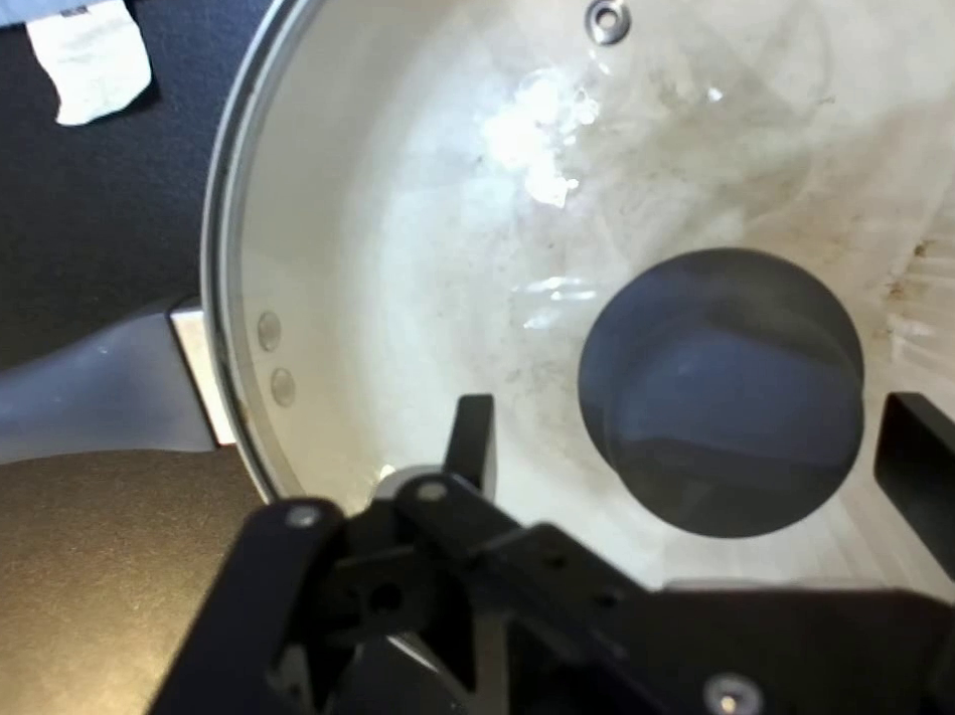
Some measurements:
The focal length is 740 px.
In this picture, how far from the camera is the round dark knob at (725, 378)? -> 5.8 inches
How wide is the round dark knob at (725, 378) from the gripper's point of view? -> 2.4 inches
